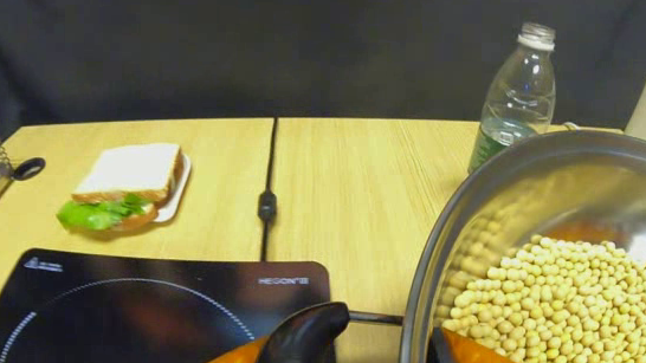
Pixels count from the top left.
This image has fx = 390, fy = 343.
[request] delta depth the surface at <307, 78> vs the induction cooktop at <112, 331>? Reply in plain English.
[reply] The extra depth of the surface at <307, 78> over the induction cooktop at <112, 331> is 37 centimetres.
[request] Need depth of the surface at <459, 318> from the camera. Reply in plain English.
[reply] The depth of the surface at <459, 318> is 16 centimetres.
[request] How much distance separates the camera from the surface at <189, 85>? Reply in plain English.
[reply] The camera's distance to the surface at <189, 85> comes out to 58 centimetres.
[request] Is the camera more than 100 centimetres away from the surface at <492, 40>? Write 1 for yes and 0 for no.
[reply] 0
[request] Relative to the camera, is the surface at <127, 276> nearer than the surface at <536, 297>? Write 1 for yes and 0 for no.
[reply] 0
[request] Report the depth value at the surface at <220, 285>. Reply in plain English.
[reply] In camera coordinates, the surface at <220, 285> has a depth of 25 centimetres.
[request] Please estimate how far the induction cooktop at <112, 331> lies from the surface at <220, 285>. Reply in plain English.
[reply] The induction cooktop at <112, 331> and the surface at <220, 285> are 9 centimetres apart.
